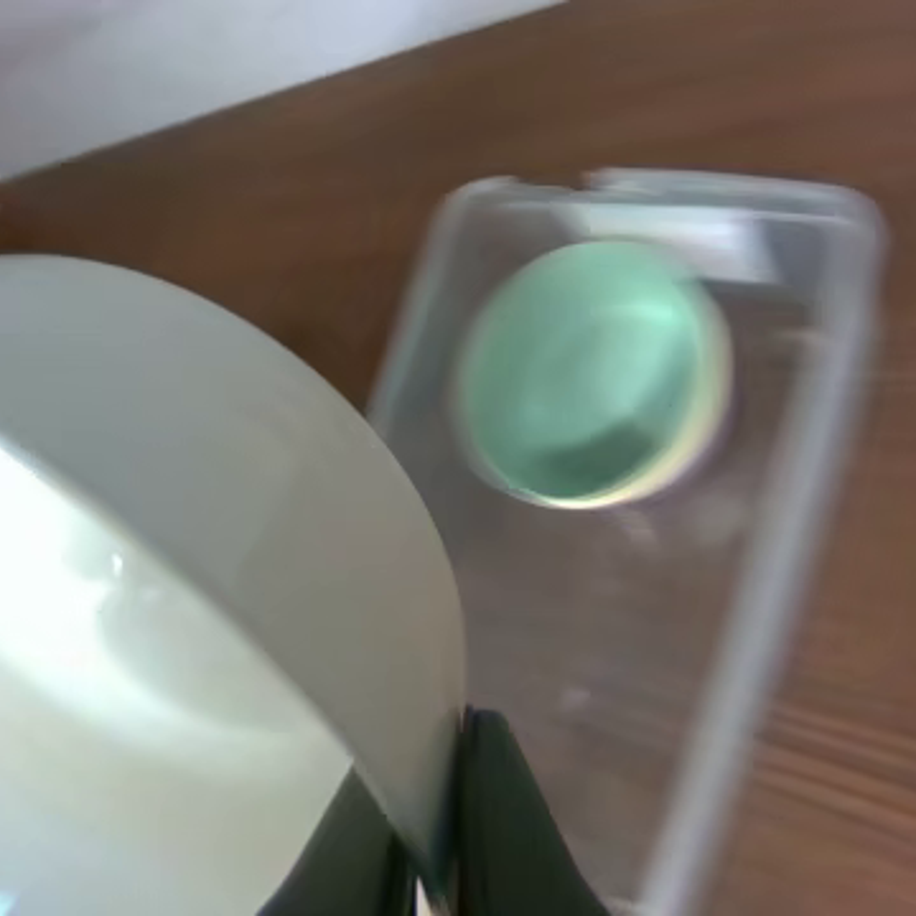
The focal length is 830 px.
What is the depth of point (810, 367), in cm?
37.4
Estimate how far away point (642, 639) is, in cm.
39.0
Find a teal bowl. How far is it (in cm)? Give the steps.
Location: (594, 370)
Opposite edges: (456, 375), (731, 375)
Size in the image = 731 - 456 = 275 px
True size: about 12.4 cm
Distance = focal length * true size / size in the image = 830 * 12.4 / 275 = 37.4 cm
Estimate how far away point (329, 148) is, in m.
0.62
